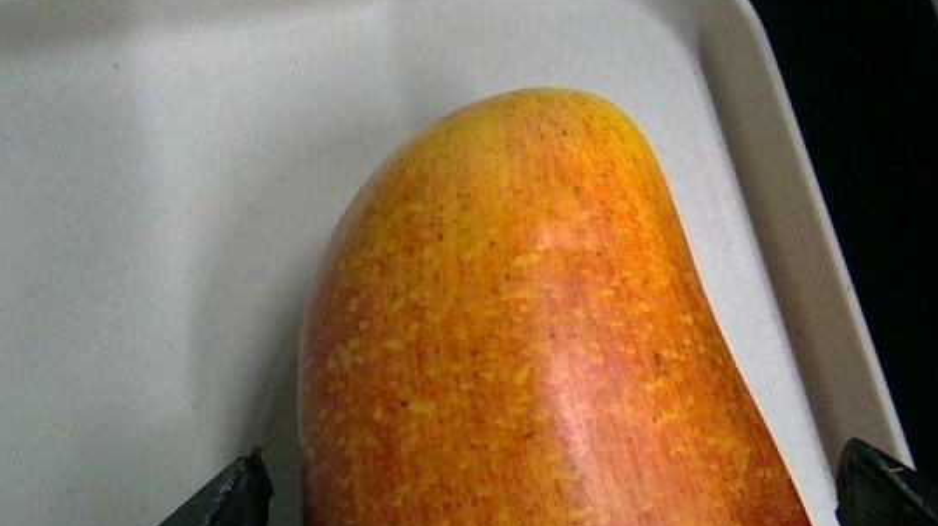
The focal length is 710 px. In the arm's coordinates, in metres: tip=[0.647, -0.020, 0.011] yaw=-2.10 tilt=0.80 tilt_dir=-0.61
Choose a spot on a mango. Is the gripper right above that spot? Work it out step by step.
Mango: pixel (558, 439)
Where the gripper would land: (549, 471)
Error right in the picture ≈ -0.003 m
Error up in the picture ≈ 0.002 m
Picture right, in the arm's axes = (cos(yaw), sin(yaw)) = (cos(-2.10), sin(-2.10)) = (-0.505, -0.863)
Picture up, in the arm's axes = (-sin(yaw), cos(yaw)) = (0.863, -0.505)
Move = error right × picture right + error up × picture up = -0.003 × (-0.505, -0.863) + 0.002 × (0.863, -0.505) = (0.003, 0.002) m
Goal = tip + move = (0.647, -0.020) + (0.003, 0.002) = (0.650, -0.018) m
Length of the move = √(0.003² + 0.002²) = 0.004 m
Lined up (within 0.02 m)? 0.004 < 0.02, so yes
